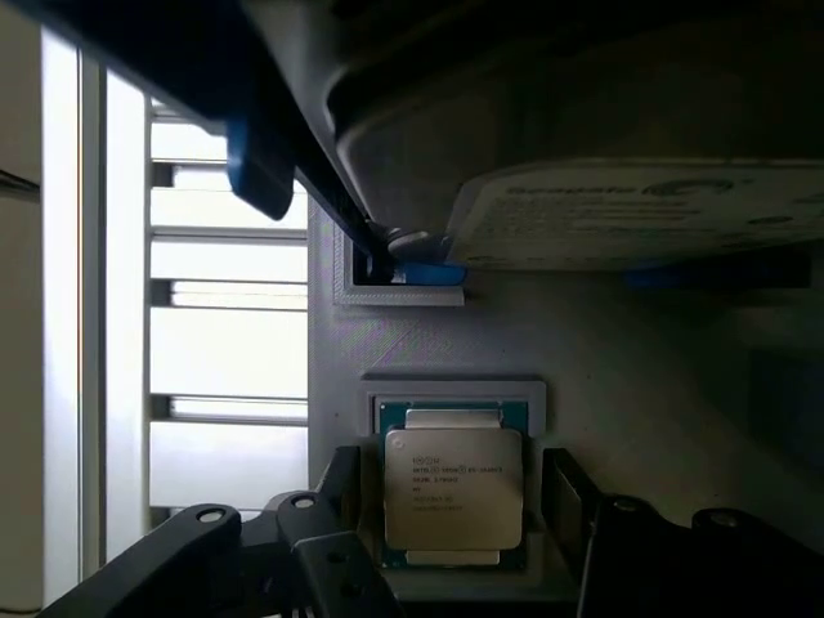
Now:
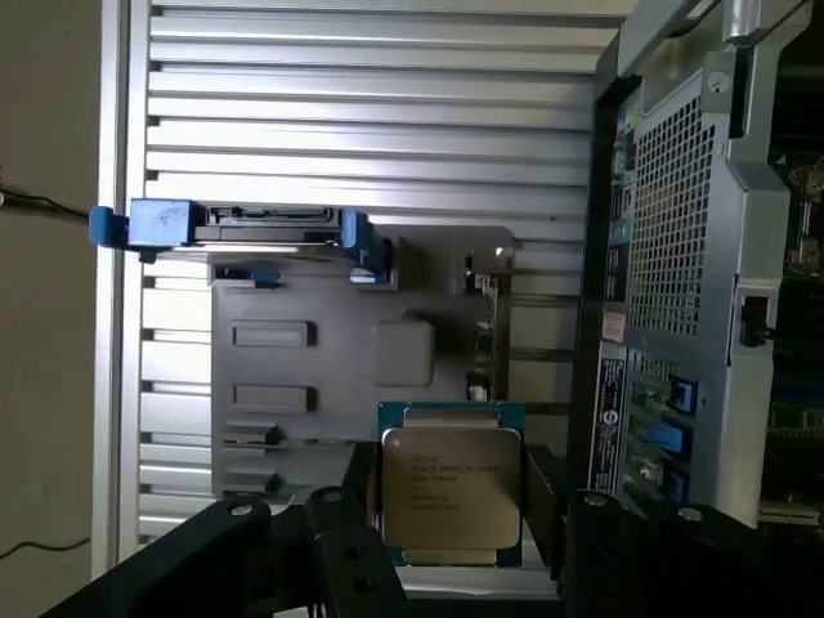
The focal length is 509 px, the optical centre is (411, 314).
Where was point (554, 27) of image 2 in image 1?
out of view
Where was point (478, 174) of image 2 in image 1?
out of view
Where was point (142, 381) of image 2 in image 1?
[151, 507]
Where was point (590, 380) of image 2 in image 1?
out of view
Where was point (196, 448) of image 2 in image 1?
out of view
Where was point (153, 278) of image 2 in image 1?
[171, 284]
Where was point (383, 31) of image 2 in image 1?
out of view
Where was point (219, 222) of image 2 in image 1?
out of view
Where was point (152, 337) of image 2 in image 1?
[171, 413]
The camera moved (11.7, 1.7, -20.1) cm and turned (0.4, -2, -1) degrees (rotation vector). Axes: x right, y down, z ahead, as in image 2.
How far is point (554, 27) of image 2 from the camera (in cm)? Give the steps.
In image 1: out of view, so can't triangulate
Depth by eye ≈ 35.3 cm
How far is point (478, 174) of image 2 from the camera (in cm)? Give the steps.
In image 1: out of view, so can't triangulate
Depth by eye ≈ 36.2 cm
